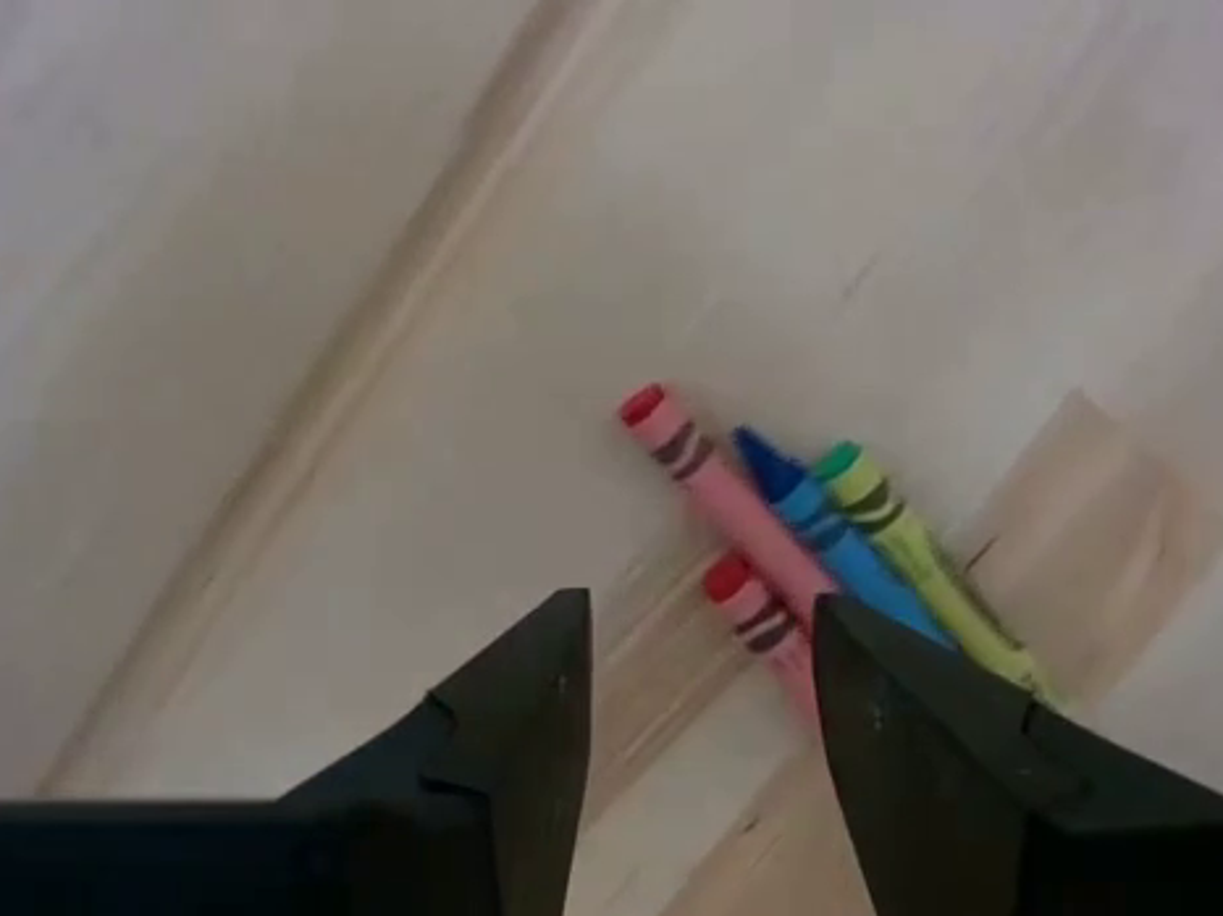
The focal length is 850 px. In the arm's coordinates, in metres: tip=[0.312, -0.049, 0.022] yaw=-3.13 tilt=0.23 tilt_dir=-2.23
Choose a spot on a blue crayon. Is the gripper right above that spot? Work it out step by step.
Blue crayon: at (788, 486)
Going straight down, the gripper lands at: (666, 568)
Gap right in the picture ≈ 0.018 m
Gap up in the picture ≈ 0.014 m
Picture right, in the arm's axes = (cos(yaw), sin(yaw)) = (cos(-3.13), sin(-3.13)) = (-1.000, -0.012)
Picture up, in the arm's axes = (-sin(yaw), cos(yaw)) = (0.012, -1.000)
Move = gap right × picture right + gap up × picture up = 0.018 × (-1.000, -0.012) + 0.014 × (0.012, -1.000) = (-0.018, -0.014) m
New position = tip + move = (0.312, -0.049) + (-0.018, -0.014) = (0.294, -0.063) m
Distance to move = √((-0.018)² + (-0.014)²) = 0.023 m
Lined up (within 0.02 m)? 0.023 ≥ 0.02, so no
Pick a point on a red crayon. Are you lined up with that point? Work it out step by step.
Red crayon: at (765, 625)
Going straight down, the gripper lands at: (666, 568)
Gap right in the picture ≈ 0.015 m
Gap up in the picture ≈ -0.009 m
Picture right, in the arm's axes = (cos(yaw), sin(yaw)) = (cos(-3.13), sin(-3.13)) = (-1.000, -0.012)
Picture up, in the arm's axes = (-sin(yaw), cos(yaw)) = (0.012, -1.000)
Move = gap right × picture right + gap up × picture up = 0.015 × (-1.000, -0.012) + (-0.009) × (0.012, -1.000) = (-0.015, 0.009) m
New position = tip + move = (0.312, -0.049) + (-0.015, 0.009) = (0.297, -0.040) m
Distance to move = √((-0.015)² + 0.009²) = 0.017 m
Lined up (within 0.02 m)? 0.017 < 0.02, so yes
